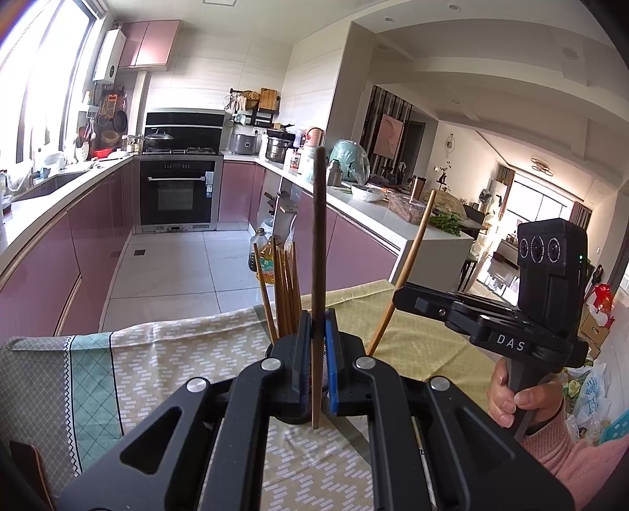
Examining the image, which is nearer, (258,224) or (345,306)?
(345,306)

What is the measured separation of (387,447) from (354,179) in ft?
5.93

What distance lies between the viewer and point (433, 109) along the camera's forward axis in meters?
3.53

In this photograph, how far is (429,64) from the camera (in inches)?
69.08

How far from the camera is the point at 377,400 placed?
0.199ft

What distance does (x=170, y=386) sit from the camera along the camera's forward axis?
0.25 m

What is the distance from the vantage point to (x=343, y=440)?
246mm

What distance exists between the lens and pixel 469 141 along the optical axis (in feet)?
13.75

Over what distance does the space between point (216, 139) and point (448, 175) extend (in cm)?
440.9

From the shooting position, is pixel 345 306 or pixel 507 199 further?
pixel 507 199

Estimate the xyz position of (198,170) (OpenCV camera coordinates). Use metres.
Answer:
(-1.088, -0.786, 1.961)

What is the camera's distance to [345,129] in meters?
1.76

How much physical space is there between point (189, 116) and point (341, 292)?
8.205 feet

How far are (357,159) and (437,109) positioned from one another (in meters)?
3.38

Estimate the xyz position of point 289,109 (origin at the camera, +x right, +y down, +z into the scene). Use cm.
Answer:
(-27.8, -154.3, 222.7)

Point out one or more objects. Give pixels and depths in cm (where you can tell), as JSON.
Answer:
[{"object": "oven", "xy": [176, 192], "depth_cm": 196.0}, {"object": "dark brown chopstick", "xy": [318, 243]}]

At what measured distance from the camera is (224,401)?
64mm

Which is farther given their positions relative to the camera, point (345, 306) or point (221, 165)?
point (221, 165)
